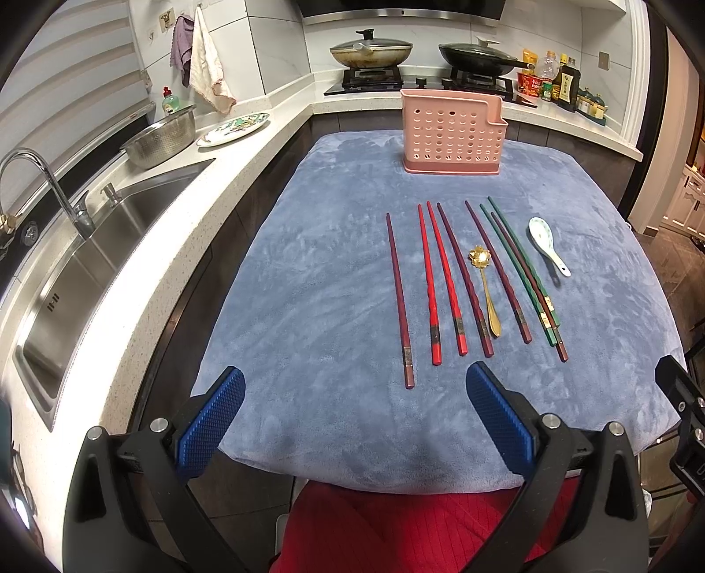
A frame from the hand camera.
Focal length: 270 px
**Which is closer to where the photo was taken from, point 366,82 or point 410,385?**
point 410,385

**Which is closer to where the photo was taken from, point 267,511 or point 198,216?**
point 198,216

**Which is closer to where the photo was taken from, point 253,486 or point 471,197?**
point 471,197

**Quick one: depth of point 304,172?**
48.6 cm

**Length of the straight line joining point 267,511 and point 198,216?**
70.6 cm

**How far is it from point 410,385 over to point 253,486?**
50.9 cm

